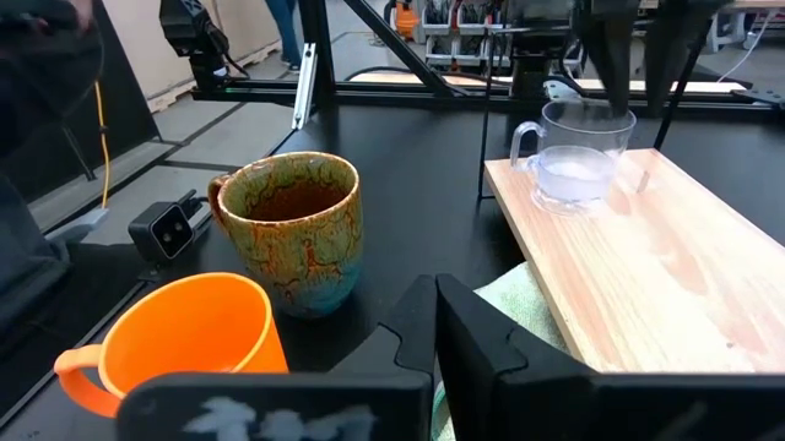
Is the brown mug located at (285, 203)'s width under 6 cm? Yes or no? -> no
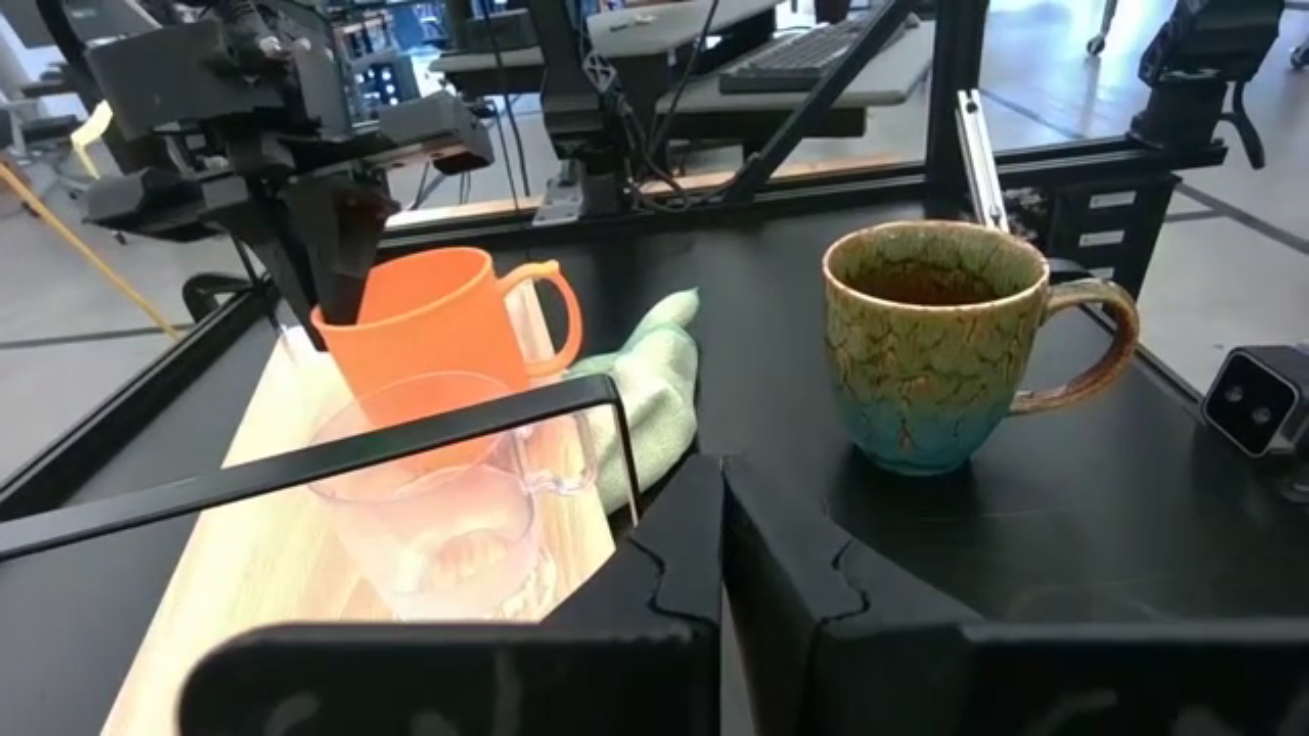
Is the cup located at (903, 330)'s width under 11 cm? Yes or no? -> no
